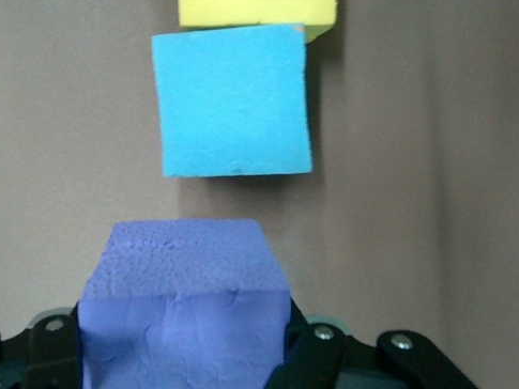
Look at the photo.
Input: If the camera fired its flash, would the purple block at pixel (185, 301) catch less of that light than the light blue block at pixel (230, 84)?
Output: No.
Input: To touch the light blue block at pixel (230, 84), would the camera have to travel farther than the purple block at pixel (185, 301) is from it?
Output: Yes.
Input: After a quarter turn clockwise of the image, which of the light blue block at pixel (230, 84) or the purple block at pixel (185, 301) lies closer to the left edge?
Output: The purple block.
